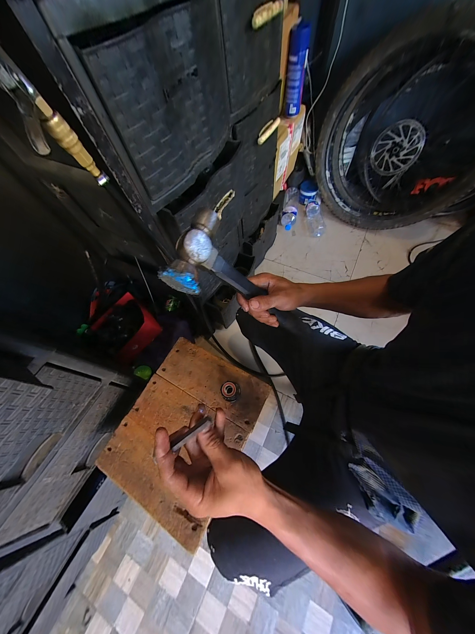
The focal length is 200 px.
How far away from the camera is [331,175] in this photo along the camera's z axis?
3.491 ft

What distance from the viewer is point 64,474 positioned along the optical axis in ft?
1.396

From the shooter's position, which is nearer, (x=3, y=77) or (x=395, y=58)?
(x=3, y=77)

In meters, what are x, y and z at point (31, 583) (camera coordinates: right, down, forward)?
(-0.473, 0.611, 0.458)

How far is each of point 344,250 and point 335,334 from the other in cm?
73.7

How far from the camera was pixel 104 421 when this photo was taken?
477 millimetres

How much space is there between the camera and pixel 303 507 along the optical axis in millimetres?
262

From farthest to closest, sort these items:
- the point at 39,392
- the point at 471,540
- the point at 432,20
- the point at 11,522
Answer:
1. the point at 432,20
2. the point at 11,522
3. the point at 39,392
4. the point at 471,540

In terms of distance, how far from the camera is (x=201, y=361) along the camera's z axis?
0.468m

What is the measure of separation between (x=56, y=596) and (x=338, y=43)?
6.846 feet

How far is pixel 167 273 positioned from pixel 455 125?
1290 millimetres

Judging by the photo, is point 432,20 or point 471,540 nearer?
point 471,540

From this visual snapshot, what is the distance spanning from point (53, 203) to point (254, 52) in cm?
65.3

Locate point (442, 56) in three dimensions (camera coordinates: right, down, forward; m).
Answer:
(0.745, -0.945, 0.723)

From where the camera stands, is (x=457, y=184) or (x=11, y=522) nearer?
(x=11, y=522)

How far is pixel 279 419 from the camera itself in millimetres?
758

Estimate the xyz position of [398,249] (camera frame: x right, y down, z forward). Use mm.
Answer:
(834, -351, 1031)

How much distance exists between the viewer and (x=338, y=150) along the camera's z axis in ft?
3.311

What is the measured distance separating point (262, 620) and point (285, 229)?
4.837 ft

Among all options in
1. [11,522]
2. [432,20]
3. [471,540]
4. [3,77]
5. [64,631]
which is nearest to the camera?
[3,77]

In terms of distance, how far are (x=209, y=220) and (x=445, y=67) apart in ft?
4.149

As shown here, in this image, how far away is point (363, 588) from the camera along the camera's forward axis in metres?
0.233

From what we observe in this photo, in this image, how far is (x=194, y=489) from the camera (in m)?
0.221
